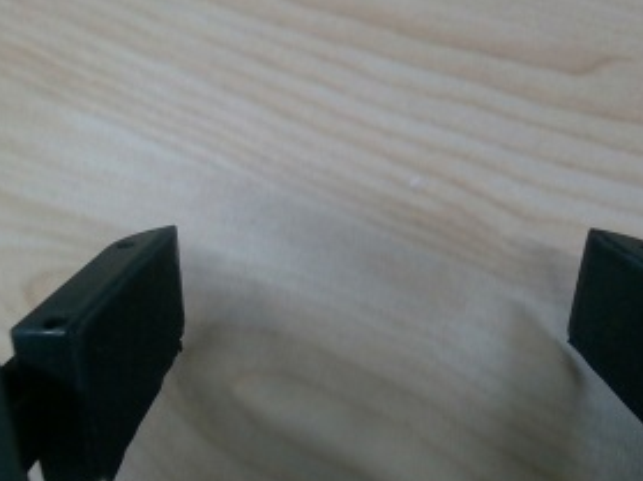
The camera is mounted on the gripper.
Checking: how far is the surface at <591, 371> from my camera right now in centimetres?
approximately 10.4 centimetres

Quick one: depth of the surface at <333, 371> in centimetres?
approximately 10.4 centimetres

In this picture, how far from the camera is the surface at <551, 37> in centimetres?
approximately 14.9 centimetres

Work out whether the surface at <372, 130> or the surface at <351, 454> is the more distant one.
the surface at <372, 130>

